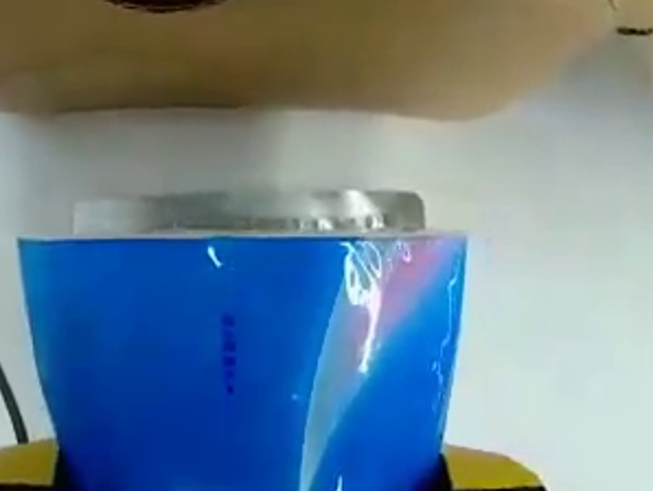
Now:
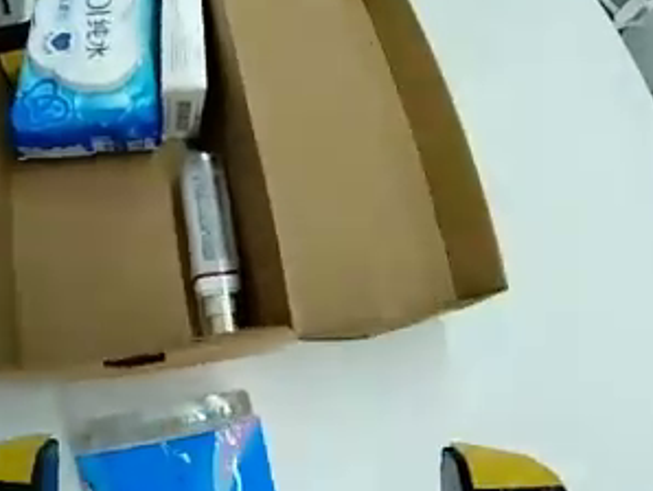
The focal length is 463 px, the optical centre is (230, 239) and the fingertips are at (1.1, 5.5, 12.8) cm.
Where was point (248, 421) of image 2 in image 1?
[426, 241]
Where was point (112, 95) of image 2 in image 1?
out of view
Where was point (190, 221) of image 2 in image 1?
out of view
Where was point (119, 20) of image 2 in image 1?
out of view
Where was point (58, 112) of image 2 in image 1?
out of view
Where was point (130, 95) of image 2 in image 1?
out of view
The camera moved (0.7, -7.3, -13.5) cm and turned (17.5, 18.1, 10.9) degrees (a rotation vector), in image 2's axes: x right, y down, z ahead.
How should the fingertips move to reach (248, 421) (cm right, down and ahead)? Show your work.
In image 1: (426, 241)
Lens distortion: too large to triangulate
Depth by eye: about 22.4 cm
Right of the camera: about 0.9 cm
Down from the camera: about 9.3 cm
Offset = (right, down, depth) - fingertips = (0.9, 9.3, 22.4) - (1.1, 5.5, 12.8) = (-0.2, 3.8, 9.6) cm
Between the fingers? no
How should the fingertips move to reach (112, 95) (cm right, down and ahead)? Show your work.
In image 1: out of view, so can't triangulate
Depth by eye: about 27.0 cm
Right of the camera: about -7.3 cm
Down from the camera: about -8.9 cm
Offset = (right, down, depth) - fingertips = (-7.3, -8.9, 27.0) - (1.1, 5.5, 12.8) = (-8.4, -14.4, 14.2) cm
Between the fingers? no
